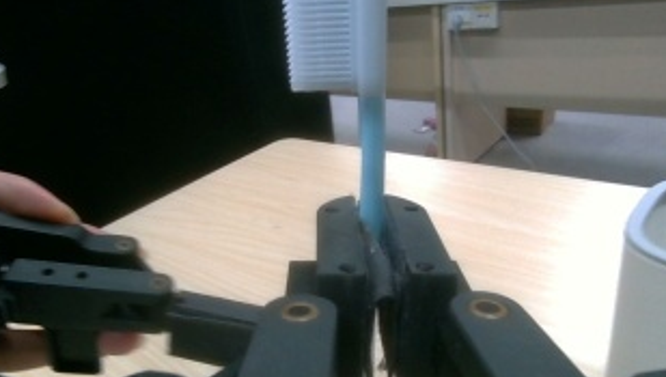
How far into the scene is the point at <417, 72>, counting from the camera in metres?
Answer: 1.8
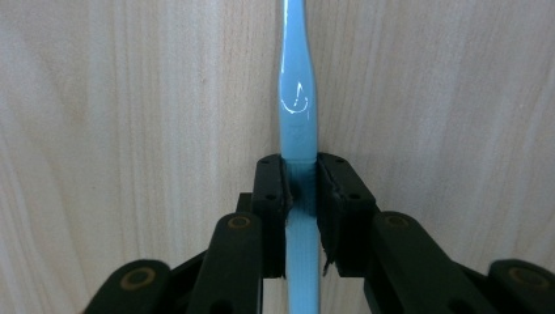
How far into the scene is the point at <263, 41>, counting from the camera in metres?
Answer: 0.1
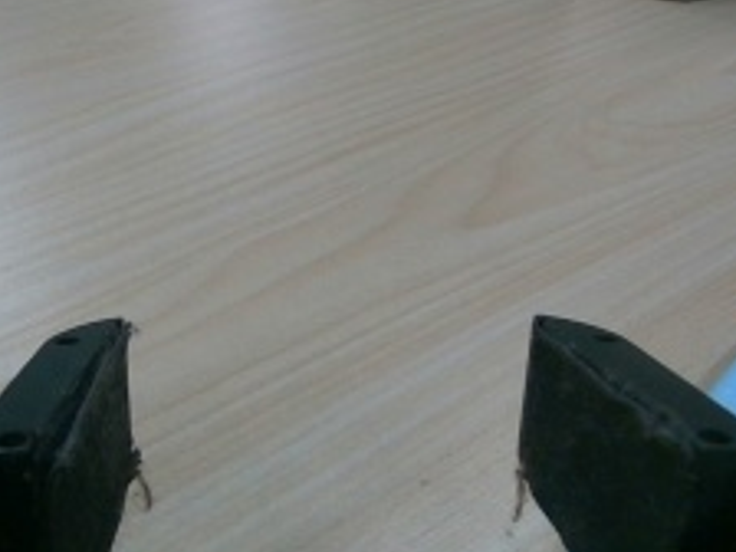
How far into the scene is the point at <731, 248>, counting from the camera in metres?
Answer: 0.2
